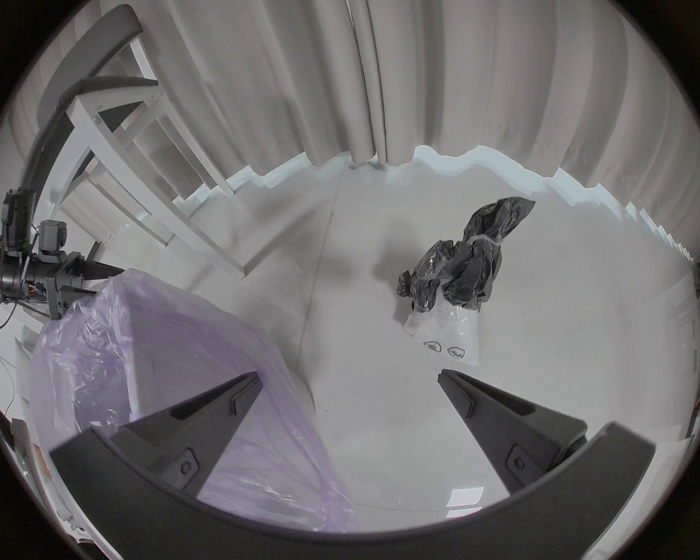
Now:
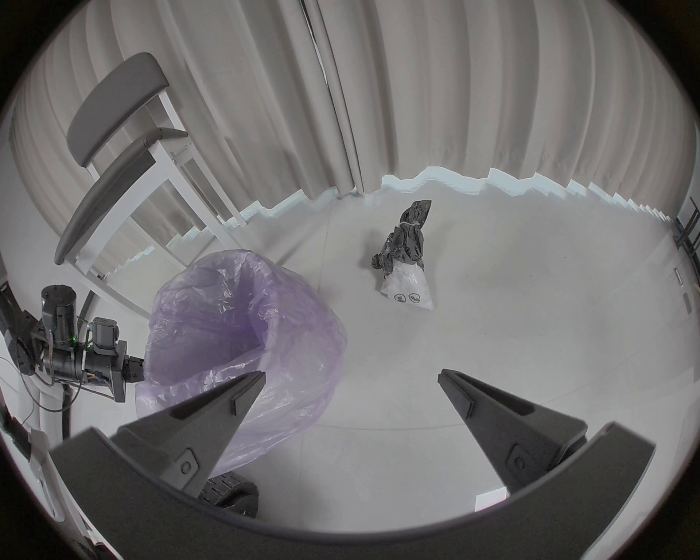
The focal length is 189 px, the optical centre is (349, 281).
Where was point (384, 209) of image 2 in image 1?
[413, 191]
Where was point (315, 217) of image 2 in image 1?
[318, 192]
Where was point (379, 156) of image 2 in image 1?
[416, 120]
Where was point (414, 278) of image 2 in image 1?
[463, 326]
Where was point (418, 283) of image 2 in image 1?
[467, 334]
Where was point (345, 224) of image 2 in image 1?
[357, 206]
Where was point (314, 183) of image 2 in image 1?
[321, 144]
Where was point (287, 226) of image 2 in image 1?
[280, 201]
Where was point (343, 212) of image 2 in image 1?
[357, 187]
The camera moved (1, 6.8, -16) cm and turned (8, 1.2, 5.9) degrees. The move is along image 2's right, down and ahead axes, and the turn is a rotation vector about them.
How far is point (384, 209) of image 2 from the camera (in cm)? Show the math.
Same point in image 1: (413, 191)
Lens distortion: too large to triangulate
Depth by eye ≈ 57.9 cm
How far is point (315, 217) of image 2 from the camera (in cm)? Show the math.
Same point in image 1: (318, 192)
Lens distortion: small
Without the rotation = (318, 192) rotated by (-8, -1.2, -5.9) degrees = (308, 226)
Disparity in y = 226 - 217 = 9 px, too small to triangulate
Depth by eye ≈ 63.5 cm
